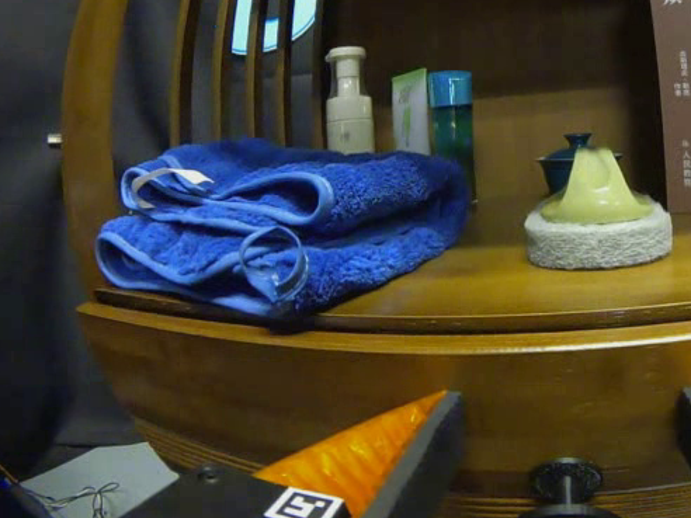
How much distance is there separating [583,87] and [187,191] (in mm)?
397

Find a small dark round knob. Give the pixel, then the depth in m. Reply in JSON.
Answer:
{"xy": [566, 483], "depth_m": 0.123}

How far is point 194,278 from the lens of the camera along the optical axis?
196 mm

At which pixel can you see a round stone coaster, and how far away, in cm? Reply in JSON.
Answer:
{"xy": [599, 239], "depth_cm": 17.4}

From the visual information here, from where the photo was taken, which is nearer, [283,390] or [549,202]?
[283,390]

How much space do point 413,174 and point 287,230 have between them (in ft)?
0.326

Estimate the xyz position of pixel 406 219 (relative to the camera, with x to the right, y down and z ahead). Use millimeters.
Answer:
(33, -24, 243)

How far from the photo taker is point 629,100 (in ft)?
1.231

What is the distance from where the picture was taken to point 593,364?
12.0 cm

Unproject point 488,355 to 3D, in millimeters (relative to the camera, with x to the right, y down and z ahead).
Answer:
(42, 35, 134)

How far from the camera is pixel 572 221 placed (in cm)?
18.5

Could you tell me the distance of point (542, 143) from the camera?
0.433 metres

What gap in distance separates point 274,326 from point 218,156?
15.6cm

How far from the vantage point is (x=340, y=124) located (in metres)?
0.401

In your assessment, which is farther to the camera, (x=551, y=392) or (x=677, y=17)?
(x=677, y=17)

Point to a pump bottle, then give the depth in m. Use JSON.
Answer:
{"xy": [349, 103], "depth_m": 0.397}

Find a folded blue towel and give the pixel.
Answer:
[281,222]

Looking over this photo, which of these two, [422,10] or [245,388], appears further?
[422,10]

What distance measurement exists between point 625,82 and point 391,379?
1.399ft

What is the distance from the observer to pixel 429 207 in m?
0.262

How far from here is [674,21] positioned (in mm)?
221
